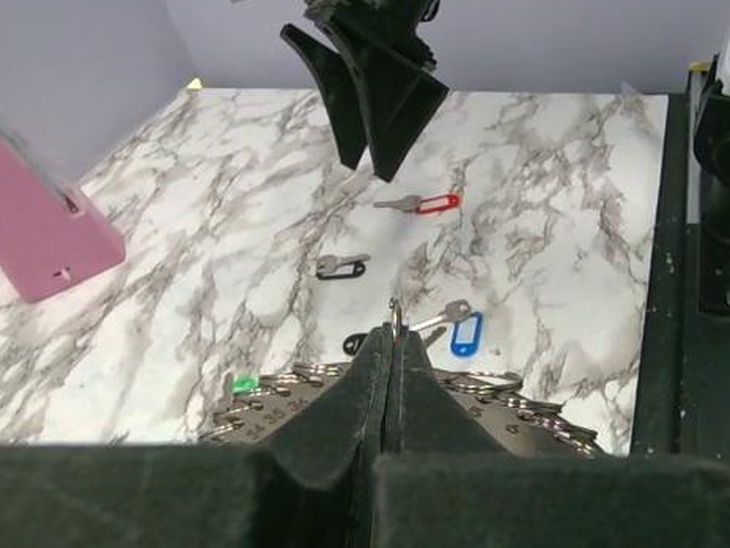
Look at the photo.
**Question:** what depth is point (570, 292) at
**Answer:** 51.2 cm

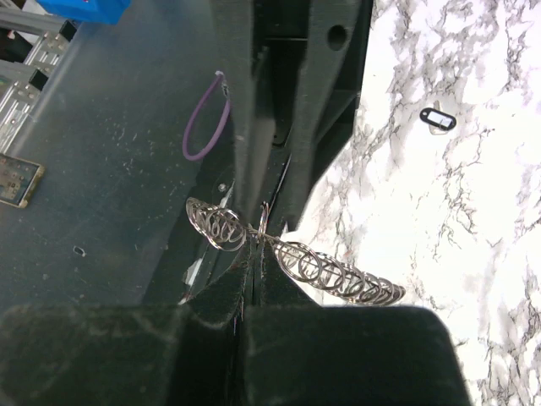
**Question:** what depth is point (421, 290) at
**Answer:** 39.9 cm

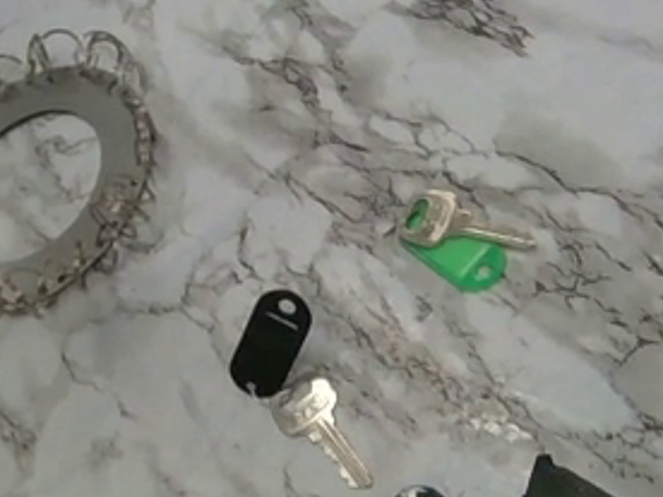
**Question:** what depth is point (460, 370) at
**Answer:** 33.9 cm

